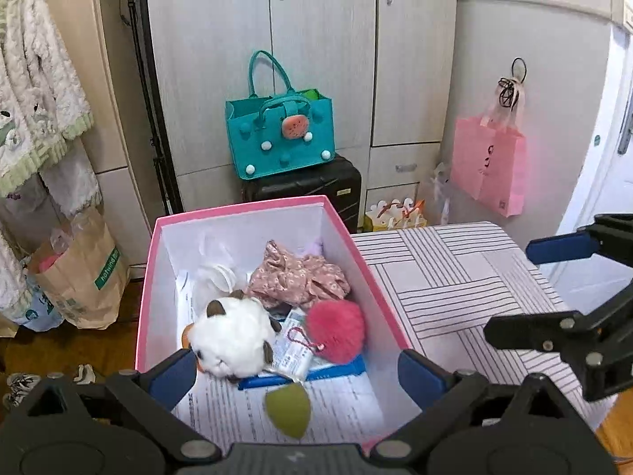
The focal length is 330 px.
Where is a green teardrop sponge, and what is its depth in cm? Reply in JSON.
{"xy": [287, 410], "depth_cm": 28.1}
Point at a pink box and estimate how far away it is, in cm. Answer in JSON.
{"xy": [255, 210], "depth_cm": 38.6}
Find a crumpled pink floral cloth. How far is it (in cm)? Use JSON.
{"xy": [295, 277], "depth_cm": 32.8}
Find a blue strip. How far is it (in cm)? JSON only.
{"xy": [304, 377], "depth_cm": 30.8}
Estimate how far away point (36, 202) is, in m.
0.95
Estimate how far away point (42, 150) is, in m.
0.64
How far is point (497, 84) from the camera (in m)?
0.82
